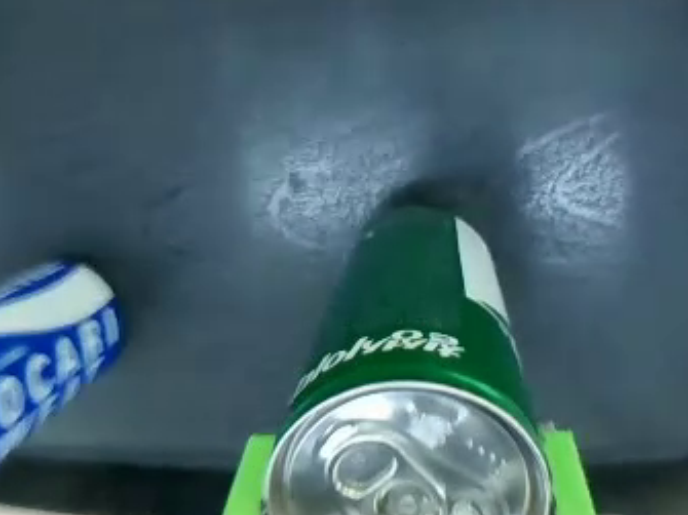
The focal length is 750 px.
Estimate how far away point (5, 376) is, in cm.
21.0
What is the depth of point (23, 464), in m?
0.314
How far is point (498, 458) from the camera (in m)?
0.115
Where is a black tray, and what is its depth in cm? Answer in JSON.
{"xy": [189, 44], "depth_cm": 28.5}
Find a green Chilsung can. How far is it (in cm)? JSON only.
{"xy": [409, 497], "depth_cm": 11.5}
